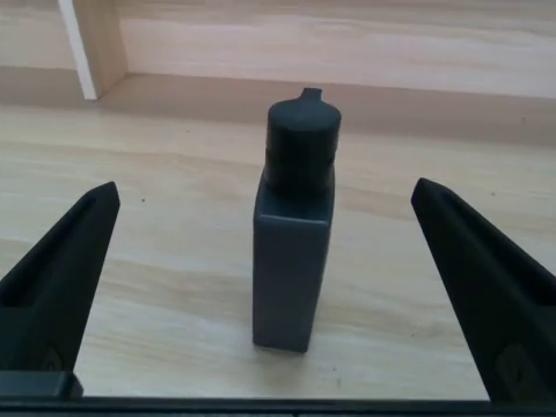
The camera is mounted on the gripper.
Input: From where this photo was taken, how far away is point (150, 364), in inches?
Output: Looks like 8.0 in.
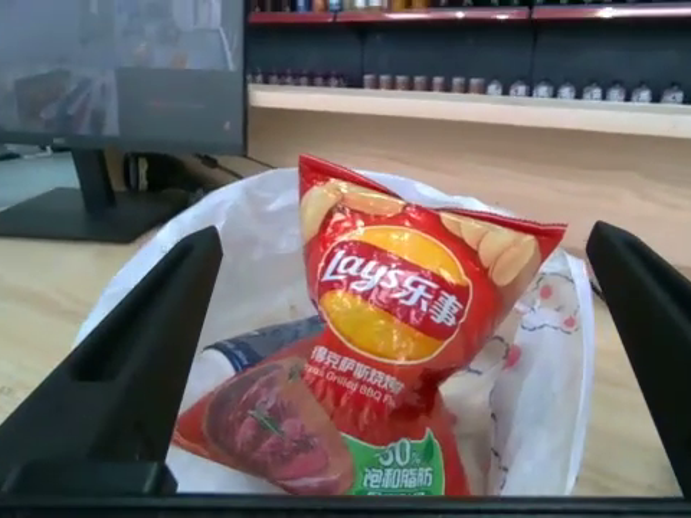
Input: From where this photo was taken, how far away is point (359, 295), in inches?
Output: Looks like 8.0 in.
